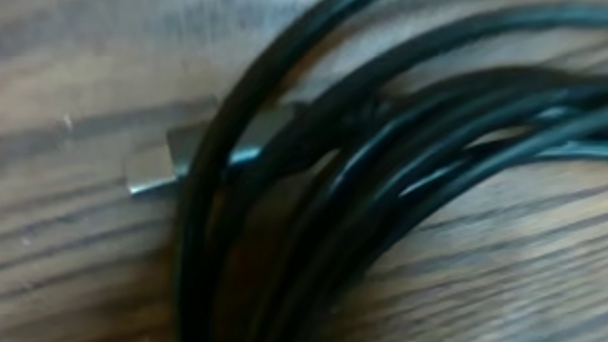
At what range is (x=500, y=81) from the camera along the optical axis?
10.9cm

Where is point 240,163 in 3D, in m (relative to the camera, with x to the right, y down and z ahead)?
(-0.010, -0.001, 0.113)

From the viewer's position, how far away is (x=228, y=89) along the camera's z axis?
11.6 cm

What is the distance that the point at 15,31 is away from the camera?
117 mm

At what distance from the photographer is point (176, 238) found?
0.372ft

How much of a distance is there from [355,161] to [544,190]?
3.7cm

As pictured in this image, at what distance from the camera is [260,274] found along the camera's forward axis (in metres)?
0.116

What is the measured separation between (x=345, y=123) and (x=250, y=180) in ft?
0.060

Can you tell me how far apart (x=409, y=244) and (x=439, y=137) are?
0.022 m

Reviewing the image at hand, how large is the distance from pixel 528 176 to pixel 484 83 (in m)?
0.020

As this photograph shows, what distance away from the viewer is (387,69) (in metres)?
0.112

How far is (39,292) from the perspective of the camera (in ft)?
0.389

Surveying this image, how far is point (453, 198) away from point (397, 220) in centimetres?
1.1

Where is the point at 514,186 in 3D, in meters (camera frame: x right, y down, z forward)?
(0.039, 0.003, 0.116)

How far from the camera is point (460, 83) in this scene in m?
0.110

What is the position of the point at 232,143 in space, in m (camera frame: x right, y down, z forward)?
(-0.011, -0.005, 0.113)

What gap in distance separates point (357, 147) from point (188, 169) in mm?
28

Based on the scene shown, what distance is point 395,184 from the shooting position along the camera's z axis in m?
0.107
